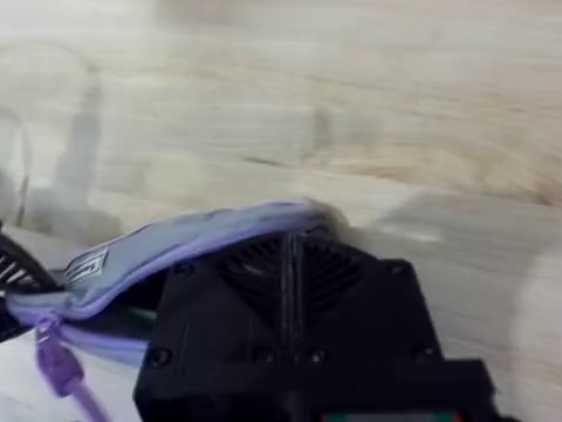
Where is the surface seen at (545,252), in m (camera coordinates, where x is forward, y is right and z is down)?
(0.259, 0.161, 0.025)

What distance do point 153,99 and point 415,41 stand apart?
0.669 feet

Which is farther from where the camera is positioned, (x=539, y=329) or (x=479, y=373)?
(x=539, y=329)

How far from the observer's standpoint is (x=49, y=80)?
37.9 cm

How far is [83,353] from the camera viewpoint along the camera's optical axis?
348mm

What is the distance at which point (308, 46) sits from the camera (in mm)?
312

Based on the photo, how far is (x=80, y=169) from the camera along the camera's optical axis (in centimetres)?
36.2

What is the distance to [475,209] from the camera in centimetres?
27.2

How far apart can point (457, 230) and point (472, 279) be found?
0.03 m

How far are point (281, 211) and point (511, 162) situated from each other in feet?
0.50

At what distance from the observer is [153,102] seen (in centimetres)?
34.6

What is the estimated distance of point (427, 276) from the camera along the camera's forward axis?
0.910 feet

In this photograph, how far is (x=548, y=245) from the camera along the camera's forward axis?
0.26 m

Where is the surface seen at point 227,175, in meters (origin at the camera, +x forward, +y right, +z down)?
(0.323, -0.040, -0.027)

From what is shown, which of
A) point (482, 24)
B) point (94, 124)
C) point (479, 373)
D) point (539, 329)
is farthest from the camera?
point (94, 124)

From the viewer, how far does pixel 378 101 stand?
294 millimetres

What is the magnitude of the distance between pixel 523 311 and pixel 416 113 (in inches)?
5.59

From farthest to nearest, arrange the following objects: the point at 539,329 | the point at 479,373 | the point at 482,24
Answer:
the point at 482,24, the point at 539,329, the point at 479,373

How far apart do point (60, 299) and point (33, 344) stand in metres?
0.15

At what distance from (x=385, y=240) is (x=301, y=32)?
16.4cm

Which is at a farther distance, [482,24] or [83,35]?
[83,35]

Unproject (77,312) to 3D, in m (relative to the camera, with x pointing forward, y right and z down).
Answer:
(0.238, -0.112, 0.056)
